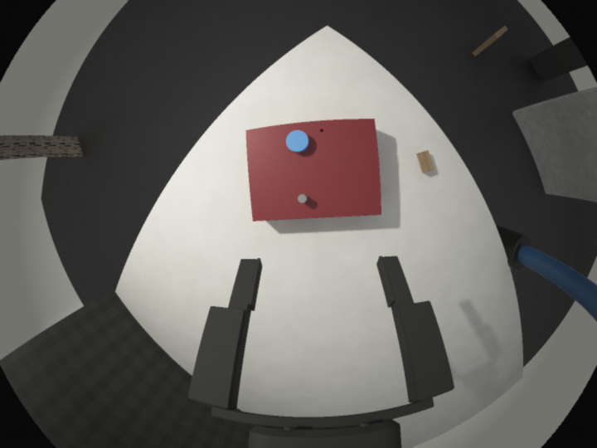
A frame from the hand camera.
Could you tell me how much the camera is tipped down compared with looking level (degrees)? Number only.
77

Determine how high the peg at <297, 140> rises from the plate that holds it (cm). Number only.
1.2

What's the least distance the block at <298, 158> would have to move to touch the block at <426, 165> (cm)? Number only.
8.2

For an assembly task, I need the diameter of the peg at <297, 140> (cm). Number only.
3.1

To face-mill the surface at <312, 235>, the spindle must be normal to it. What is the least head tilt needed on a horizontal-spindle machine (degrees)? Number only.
90

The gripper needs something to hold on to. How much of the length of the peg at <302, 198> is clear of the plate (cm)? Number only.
1.6

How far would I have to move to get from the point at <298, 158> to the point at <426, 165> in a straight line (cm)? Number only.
21.2

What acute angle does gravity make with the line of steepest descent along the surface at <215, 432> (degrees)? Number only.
0

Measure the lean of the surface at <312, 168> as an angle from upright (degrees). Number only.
90

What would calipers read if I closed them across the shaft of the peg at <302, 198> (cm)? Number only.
1.2

